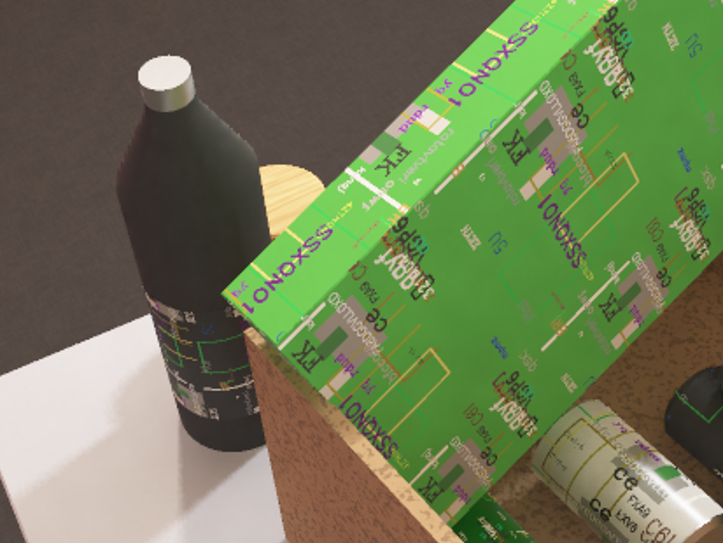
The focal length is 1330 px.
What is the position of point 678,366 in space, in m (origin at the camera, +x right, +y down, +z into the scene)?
(0.229, 0.069, 0.968)

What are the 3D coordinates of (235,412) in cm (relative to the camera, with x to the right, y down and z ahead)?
(-8.7, 9.7, 91.0)

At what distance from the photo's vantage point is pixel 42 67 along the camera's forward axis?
7.889ft

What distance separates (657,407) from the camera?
0.946 m

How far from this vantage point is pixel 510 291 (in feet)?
2.410

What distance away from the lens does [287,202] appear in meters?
0.931

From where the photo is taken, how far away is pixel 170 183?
2.508 feet

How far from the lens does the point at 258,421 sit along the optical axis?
925 mm

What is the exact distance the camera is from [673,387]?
37.64 inches

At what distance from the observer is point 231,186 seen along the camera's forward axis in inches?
30.63

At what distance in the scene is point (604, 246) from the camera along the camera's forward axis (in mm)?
763
